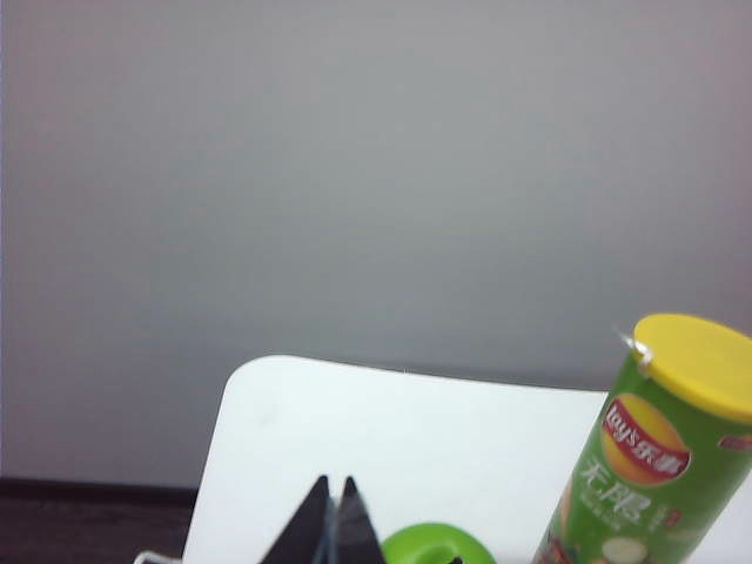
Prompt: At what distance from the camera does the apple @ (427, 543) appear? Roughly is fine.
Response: about 29 cm

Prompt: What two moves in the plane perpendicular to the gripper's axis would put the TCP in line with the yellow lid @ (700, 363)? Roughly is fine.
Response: 14 cm right, 6 cm down

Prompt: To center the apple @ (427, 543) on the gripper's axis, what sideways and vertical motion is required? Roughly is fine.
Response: 3 cm right, 18 cm down

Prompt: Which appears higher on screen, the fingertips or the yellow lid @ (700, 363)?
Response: the yellow lid @ (700, 363)

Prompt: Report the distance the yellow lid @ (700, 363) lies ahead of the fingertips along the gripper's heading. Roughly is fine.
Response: about 12 cm

